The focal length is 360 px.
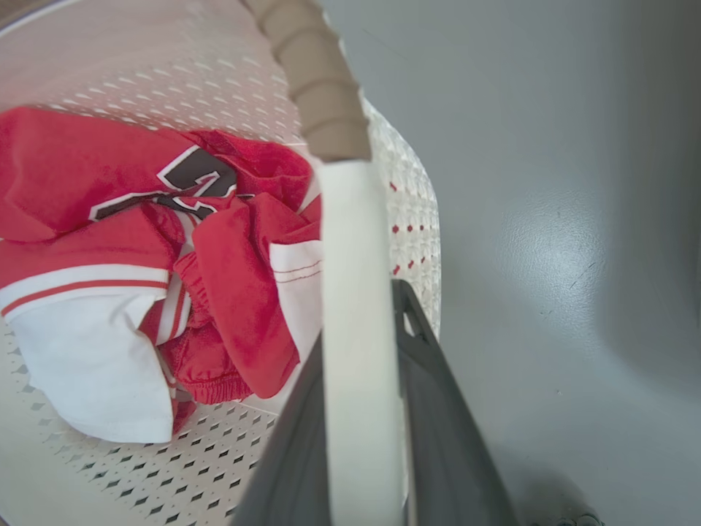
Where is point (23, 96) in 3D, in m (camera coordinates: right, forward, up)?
(-0.135, 0.143, 0.068)

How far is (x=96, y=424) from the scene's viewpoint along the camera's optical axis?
19.1 centimetres

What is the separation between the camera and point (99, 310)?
0.170 m

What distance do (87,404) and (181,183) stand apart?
4.97 inches

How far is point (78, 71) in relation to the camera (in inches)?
5.35

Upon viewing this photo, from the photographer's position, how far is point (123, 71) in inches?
5.41

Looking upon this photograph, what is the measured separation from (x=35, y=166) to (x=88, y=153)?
2.2 centimetres

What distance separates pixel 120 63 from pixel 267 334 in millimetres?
123

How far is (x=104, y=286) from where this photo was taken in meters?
0.168

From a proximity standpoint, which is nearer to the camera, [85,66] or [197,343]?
[85,66]

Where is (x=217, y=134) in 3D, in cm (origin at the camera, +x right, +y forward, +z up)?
(-6.6, 17.9, 6.4)

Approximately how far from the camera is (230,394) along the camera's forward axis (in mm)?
197

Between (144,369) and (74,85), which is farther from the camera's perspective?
(144,369)

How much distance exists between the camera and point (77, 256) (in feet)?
0.549

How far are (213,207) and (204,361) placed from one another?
8.2cm

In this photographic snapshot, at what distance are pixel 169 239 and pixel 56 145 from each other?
0.198 ft

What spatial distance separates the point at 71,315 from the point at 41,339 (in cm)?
2.2

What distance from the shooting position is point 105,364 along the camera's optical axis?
179mm

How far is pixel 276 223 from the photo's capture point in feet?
0.532

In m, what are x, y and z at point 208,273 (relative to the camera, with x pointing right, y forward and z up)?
(-0.062, 0.158, -0.005)
